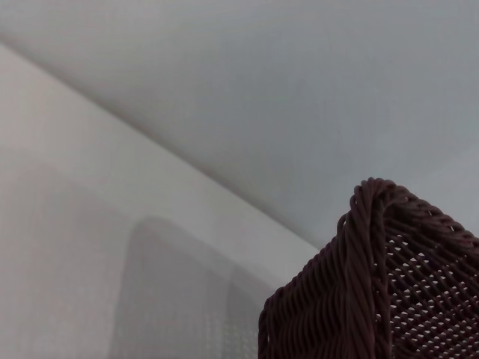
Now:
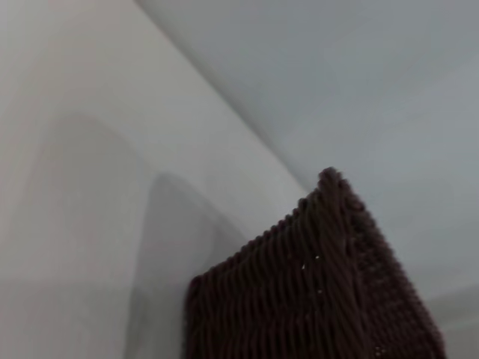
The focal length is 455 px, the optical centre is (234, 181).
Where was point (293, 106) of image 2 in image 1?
[317, 201]
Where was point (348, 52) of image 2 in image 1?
[360, 151]
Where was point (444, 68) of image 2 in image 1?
[456, 150]
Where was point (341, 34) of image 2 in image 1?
[351, 138]
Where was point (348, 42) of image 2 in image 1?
[359, 143]
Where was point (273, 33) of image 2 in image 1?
[288, 146]
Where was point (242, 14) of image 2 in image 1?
[257, 137]
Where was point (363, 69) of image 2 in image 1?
[378, 163]
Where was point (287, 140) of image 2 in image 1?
[316, 231]
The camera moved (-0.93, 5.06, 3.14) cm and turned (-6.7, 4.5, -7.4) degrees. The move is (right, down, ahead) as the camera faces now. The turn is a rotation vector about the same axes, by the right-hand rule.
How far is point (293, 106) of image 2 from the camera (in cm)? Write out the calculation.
Same point in image 1: (317, 201)
Lens distortion: small
Without the rotation = (317, 201) rotated by (6.7, -4.5, 7.4) degrees = (281, 156)
Disparity in y = 156 - 106 = 50 px
Pixels from centre = 156 - 181 = -25 px
Depth = (focal length * move down - pixels from centre * move ahead) / disparity = (455 * 5.06 - (-25) * 3.14) / 50 = (2302.3 - (-78.5)) / 50 = 2380.8 / 50 = 47.6 cm
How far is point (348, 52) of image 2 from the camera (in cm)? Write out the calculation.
Same point in image 1: (360, 151)
Lens distortion: small
Without the rotation = (360, 151) rotated by (6.7, -4.5, 7.4) degrees = (330, 112)
Disparity in y = 112 - 52 = 60 px
Pixels from centre = 112 - 181 = -69 px
Depth = (focal length * move down - pixels from centre * move ahead) / disparity = (455 * 5.06 - (-69) * 3.14) / 60 = (2302.3 - (-216.66)) / 60 = 2518.96 / 60 = 42.0 cm
